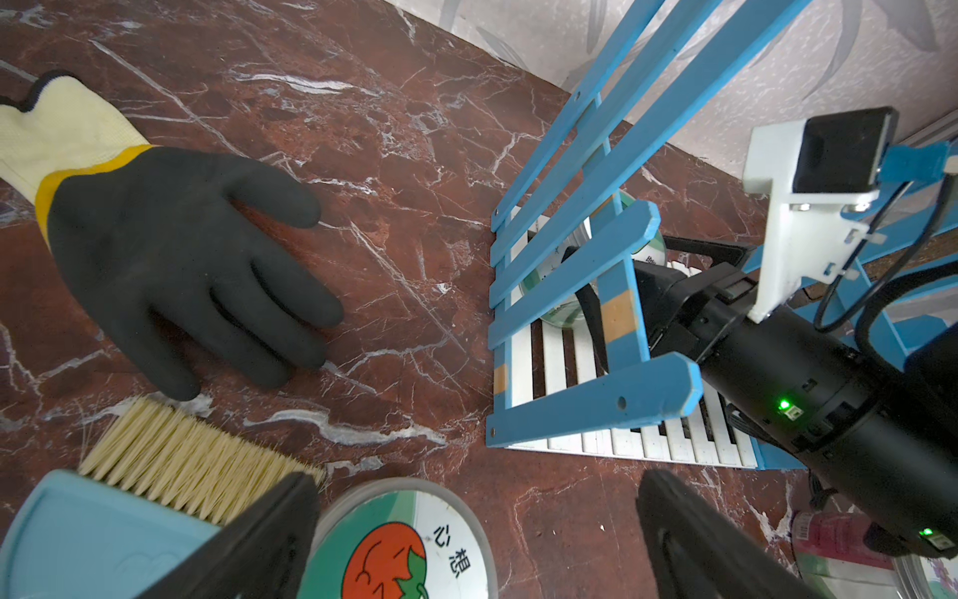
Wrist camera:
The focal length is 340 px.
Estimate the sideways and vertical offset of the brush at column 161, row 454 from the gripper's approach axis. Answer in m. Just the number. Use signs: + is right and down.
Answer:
-0.164, 0.059
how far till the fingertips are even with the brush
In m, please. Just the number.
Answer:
0.059
